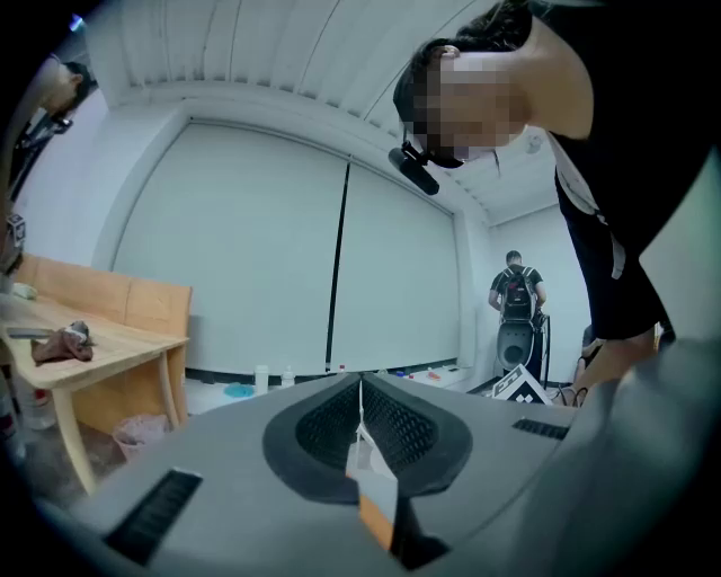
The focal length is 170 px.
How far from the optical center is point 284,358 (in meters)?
1.059

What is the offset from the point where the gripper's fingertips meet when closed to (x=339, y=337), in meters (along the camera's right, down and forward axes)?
(-0.150, 0.305, 1.152)

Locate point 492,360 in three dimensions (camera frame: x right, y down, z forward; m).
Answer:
(1.956, 1.013, 1.994)

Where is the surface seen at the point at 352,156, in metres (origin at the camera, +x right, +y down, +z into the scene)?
(-0.065, -1.405, 1.502)

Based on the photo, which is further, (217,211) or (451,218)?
(451,218)

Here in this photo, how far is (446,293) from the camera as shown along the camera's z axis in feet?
6.366

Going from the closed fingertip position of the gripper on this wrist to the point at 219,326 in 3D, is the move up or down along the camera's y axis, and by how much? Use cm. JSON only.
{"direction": "down", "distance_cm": 17.3}

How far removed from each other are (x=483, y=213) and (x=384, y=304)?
253.9 cm

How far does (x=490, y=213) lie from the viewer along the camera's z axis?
241.7 cm

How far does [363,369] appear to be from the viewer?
132.0cm

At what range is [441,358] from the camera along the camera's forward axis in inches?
69.95

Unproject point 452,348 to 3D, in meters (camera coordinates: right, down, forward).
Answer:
(1.164, 0.723, 1.893)

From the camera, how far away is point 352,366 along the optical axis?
1276mm

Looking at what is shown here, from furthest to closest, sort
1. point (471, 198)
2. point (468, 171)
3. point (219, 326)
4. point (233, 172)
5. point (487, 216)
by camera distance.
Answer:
point (487, 216) > point (471, 198) > point (468, 171) > point (233, 172) > point (219, 326)

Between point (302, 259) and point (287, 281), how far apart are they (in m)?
0.192

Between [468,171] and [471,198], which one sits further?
[471,198]

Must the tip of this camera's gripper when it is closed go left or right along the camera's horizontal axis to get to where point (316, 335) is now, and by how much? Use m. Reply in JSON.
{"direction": "left", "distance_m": 0.312}

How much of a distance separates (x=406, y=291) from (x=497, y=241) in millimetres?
2221

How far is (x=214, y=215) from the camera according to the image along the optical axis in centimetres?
92.8

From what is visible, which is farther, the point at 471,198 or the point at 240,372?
the point at 471,198

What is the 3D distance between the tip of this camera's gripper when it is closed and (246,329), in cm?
114.8

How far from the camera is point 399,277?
160.4 centimetres

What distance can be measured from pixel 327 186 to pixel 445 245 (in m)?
1.627

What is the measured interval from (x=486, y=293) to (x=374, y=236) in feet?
5.949

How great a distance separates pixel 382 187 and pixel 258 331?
1.793 metres

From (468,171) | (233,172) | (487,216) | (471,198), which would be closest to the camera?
(233,172)

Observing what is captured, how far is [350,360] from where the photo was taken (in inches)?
50.43
